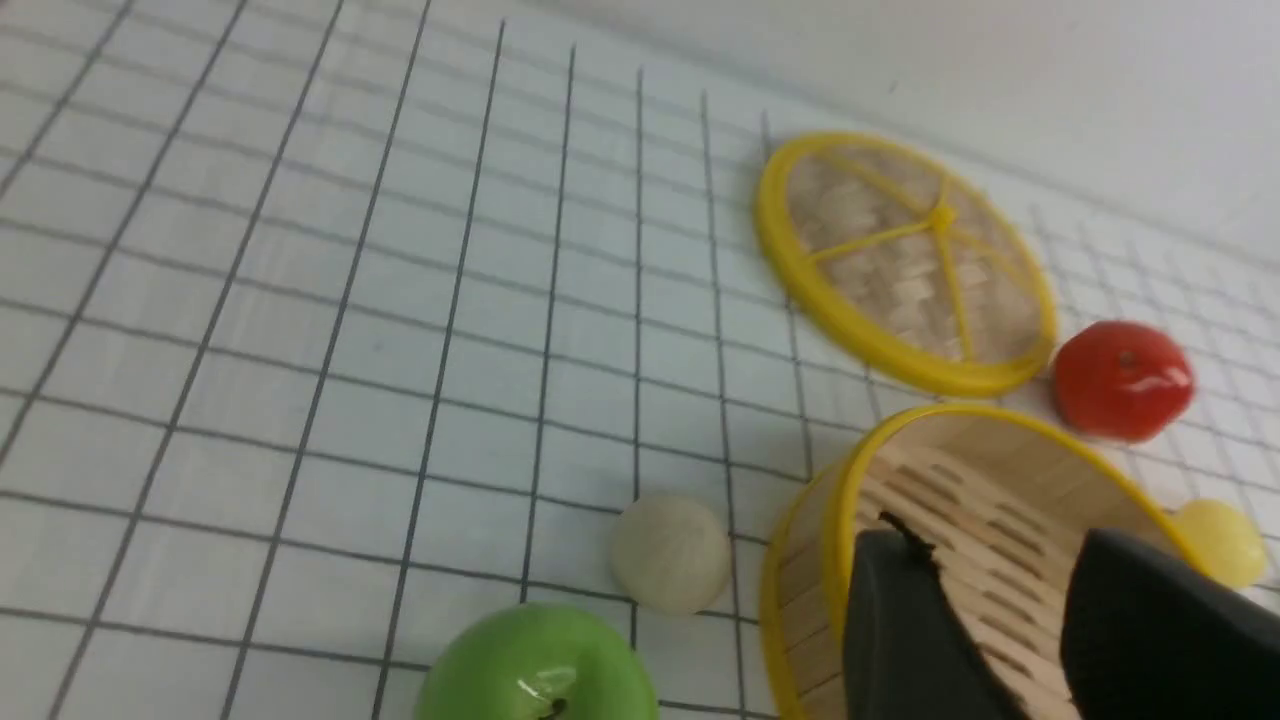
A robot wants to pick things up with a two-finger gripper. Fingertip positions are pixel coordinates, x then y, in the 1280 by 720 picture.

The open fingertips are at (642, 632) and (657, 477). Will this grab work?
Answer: Yes

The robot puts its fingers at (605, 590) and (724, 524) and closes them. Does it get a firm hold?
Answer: No

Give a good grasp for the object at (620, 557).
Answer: [[654, 484], [684, 635]]

